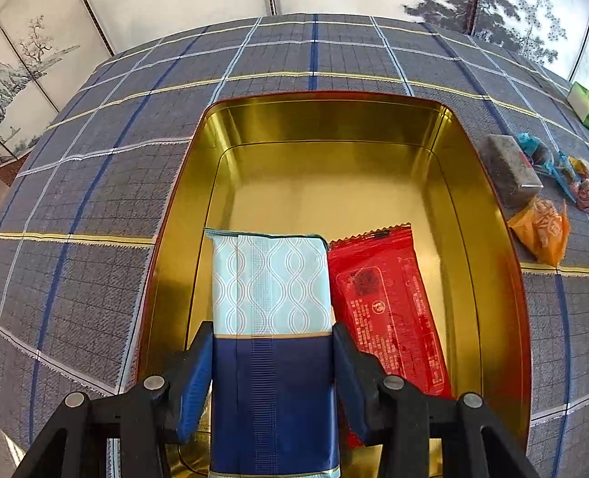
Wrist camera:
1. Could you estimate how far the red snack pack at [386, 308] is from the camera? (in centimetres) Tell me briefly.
13.4 cm from the camera.
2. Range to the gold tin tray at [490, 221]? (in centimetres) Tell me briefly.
About 13.1 cm.
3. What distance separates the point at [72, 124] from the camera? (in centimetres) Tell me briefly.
30.5 cm from the camera.
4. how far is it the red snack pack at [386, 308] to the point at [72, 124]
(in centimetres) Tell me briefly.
roughly 47.5 cm
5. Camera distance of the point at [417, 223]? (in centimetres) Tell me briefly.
About 17.6 cm.
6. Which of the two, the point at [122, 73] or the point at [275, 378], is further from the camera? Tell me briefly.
The point at [122, 73] lies farther out.
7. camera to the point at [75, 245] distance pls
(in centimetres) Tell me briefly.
19.0 cm, roughly.
